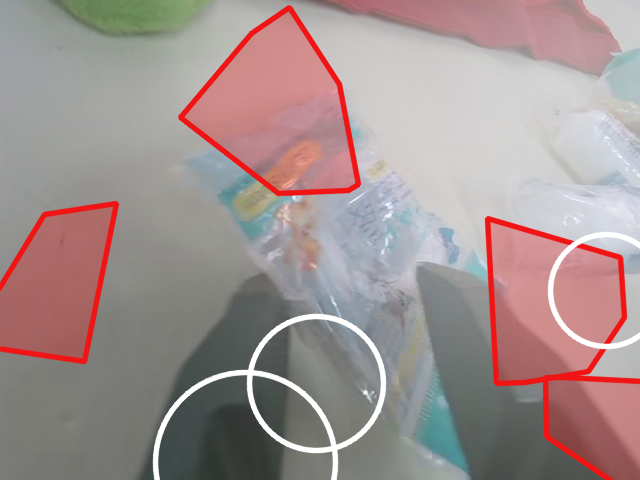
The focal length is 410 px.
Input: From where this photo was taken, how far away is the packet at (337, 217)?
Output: Approx. 10.1cm.
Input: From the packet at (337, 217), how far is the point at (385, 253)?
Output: Approx. 1.5cm.
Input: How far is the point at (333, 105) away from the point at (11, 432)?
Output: Approx. 11.0cm.
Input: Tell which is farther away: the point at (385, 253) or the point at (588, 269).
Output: The point at (588, 269).
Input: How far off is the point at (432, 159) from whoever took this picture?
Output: Approx. 16.1cm.
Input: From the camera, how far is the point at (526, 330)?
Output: Approx. 6.7cm.
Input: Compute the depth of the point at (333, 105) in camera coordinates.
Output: Approx. 12.5cm.
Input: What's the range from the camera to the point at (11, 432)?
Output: Approx. 6.7cm.
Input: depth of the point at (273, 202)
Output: Approx. 9.6cm.
